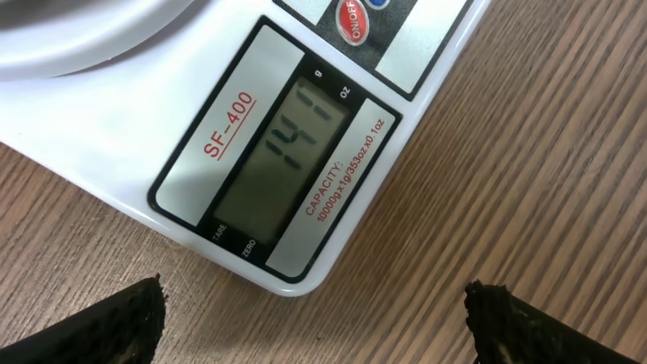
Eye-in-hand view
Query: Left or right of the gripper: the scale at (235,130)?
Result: Left.
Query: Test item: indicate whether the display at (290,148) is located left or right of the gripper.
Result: Left.
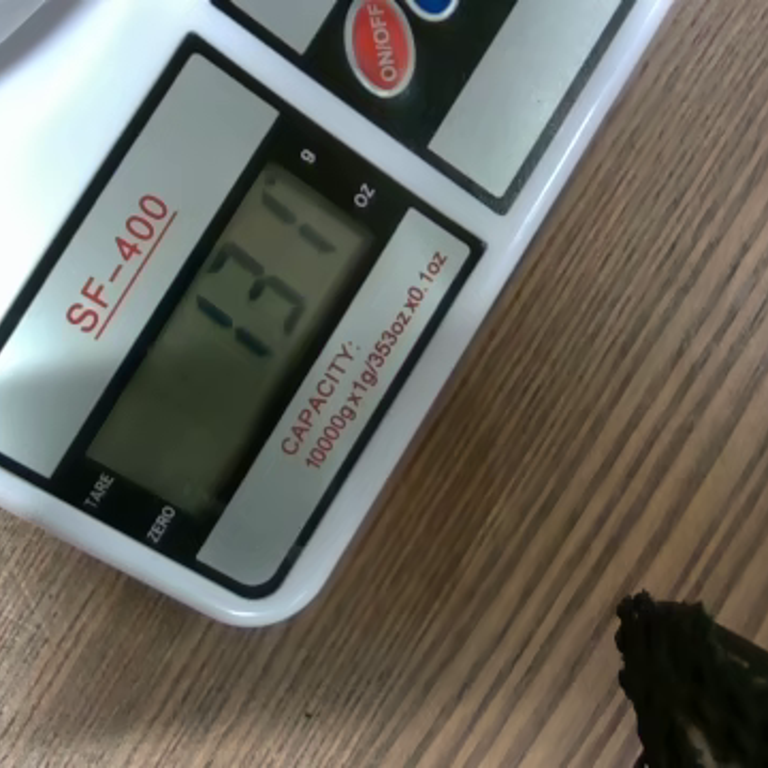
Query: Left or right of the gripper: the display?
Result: Left.
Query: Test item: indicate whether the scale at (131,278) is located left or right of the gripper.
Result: Left.
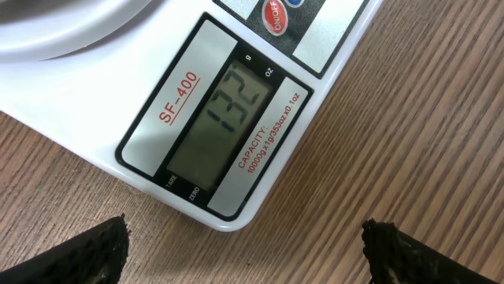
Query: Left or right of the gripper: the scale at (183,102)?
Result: Left.
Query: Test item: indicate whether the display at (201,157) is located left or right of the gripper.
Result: Left.
